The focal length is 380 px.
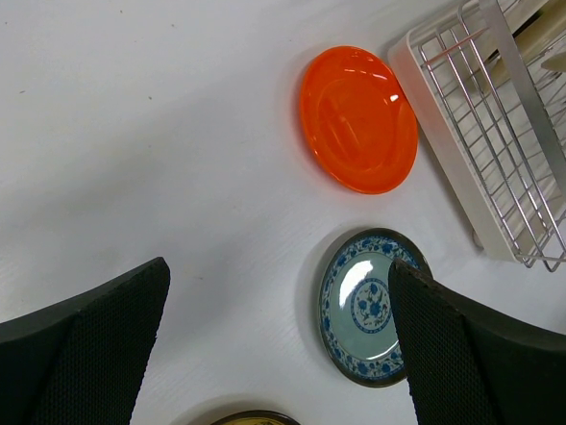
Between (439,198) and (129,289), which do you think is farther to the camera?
(439,198)

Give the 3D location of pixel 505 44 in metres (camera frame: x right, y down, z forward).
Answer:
(0.179, -0.135, 0.300)

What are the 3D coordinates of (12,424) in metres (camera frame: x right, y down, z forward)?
(-0.049, 0.039, 0.068)

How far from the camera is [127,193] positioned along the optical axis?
0.910ft

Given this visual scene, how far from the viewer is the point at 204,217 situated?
0.301 meters

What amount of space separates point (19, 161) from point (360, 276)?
0.289 meters

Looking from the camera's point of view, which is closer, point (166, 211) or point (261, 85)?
point (166, 211)

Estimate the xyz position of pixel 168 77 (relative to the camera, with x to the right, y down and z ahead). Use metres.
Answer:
(-0.091, -0.107, 0.304)

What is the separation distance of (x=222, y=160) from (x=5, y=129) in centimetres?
14.7

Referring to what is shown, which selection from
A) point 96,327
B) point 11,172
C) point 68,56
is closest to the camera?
point 96,327

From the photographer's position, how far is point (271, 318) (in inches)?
12.52

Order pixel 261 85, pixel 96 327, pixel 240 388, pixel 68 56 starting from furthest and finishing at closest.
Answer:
pixel 261 85
pixel 240 388
pixel 68 56
pixel 96 327

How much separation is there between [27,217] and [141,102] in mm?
114

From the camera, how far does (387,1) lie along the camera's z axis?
437 mm

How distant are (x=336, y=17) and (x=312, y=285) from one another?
277 millimetres

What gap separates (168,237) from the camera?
0.940 feet

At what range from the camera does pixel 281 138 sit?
0.345m

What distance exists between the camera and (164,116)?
0.978 ft

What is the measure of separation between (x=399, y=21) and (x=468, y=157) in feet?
0.586

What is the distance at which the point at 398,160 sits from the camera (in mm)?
397

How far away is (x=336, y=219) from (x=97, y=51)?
9.46 inches

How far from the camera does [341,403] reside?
13.37 inches

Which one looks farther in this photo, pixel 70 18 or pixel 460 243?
pixel 460 243
